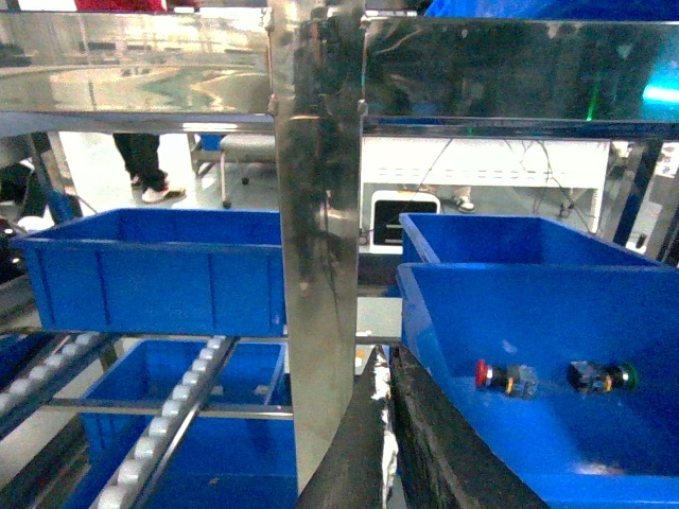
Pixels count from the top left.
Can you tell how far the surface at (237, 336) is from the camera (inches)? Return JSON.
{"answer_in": 30.3}
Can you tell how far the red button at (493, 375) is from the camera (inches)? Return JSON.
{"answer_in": 22.5}
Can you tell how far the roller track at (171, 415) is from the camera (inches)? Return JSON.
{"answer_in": 22.0}
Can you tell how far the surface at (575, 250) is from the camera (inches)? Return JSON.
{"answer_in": 33.9}
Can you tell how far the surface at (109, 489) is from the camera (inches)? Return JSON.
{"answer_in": 17.4}
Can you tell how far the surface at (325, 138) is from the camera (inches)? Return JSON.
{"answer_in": 7.1}
